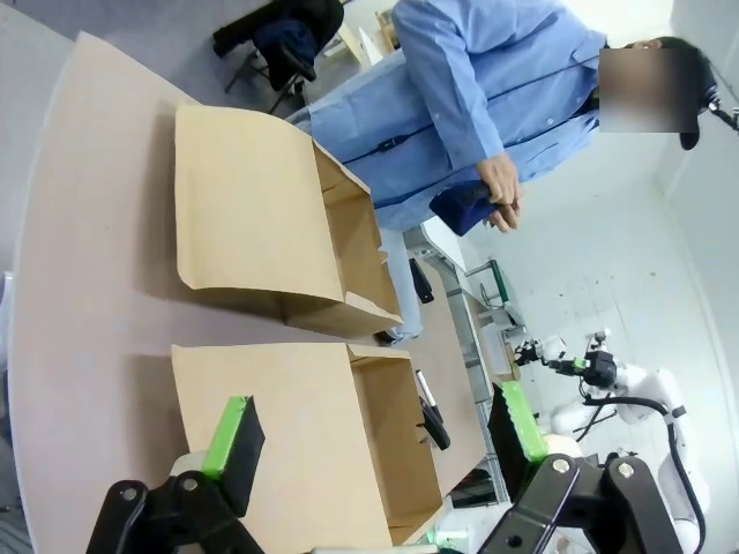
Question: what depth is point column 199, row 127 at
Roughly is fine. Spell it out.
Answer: Three hundred ninety-six millimetres.

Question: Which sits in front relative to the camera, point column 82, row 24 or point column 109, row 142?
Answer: Point column 109, row 142.

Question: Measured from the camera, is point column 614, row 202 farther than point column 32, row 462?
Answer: Yes.

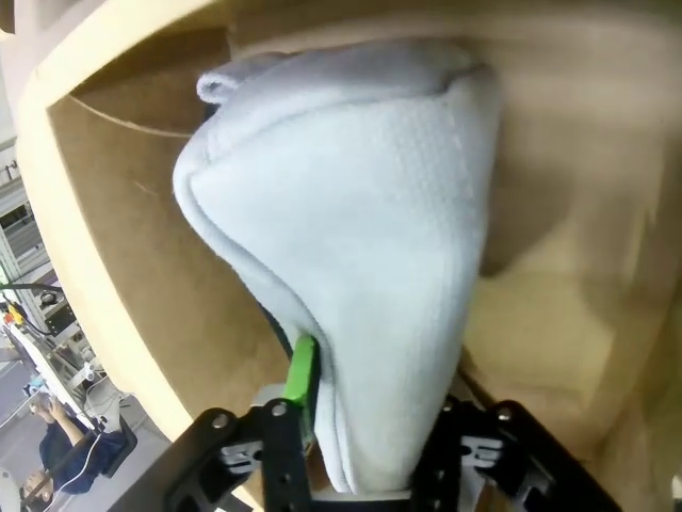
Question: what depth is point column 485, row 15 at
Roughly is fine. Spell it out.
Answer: Ninety-five millimetres.

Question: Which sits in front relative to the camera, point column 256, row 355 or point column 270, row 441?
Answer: Point column 270, row 441.

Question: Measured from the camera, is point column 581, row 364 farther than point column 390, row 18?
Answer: Yes.

